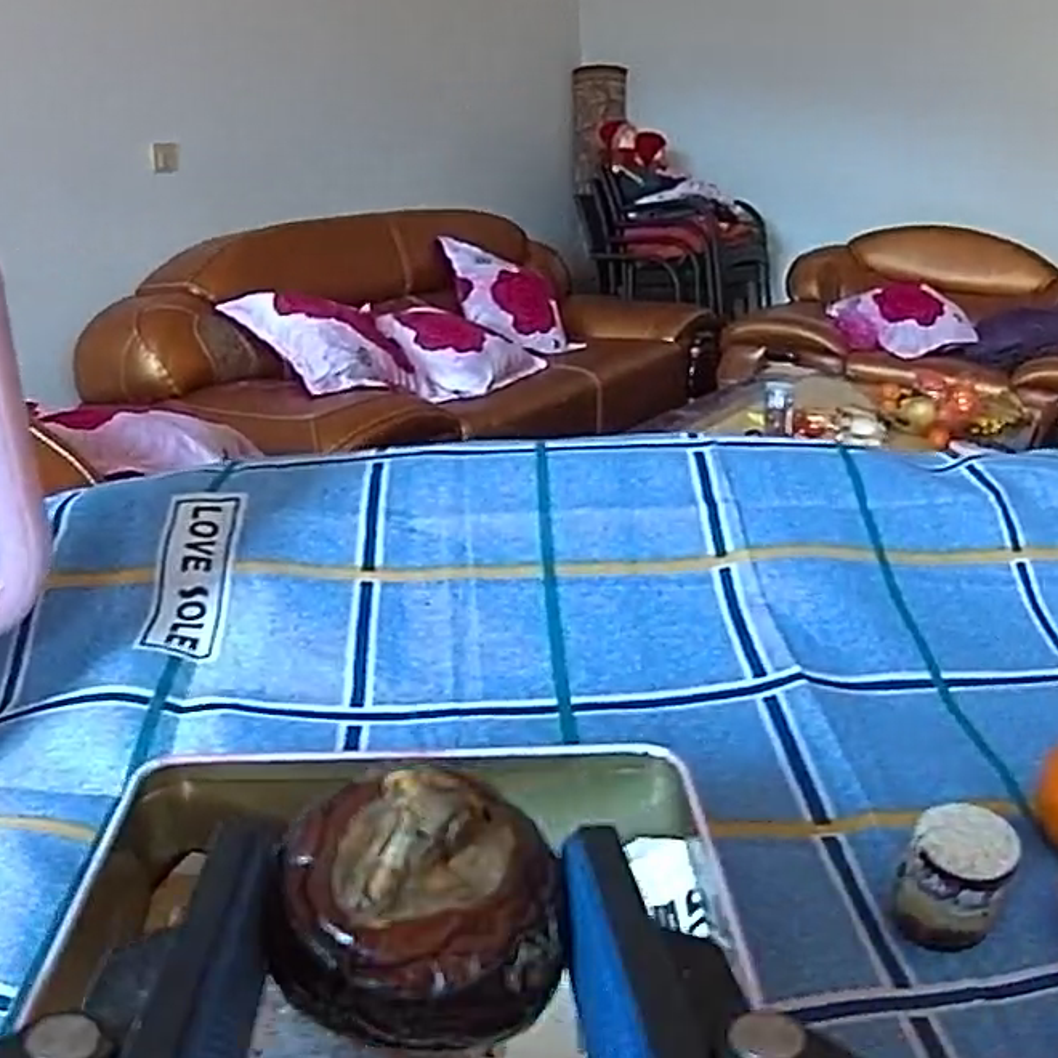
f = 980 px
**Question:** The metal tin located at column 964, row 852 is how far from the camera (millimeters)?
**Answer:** 229 millimeters

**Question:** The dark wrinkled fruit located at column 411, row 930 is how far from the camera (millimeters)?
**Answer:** 104 millimeters

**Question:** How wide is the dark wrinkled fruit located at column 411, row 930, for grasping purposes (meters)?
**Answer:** 0.033 meters

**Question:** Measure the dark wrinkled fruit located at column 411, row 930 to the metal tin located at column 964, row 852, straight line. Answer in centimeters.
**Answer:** 19.7 centimeters

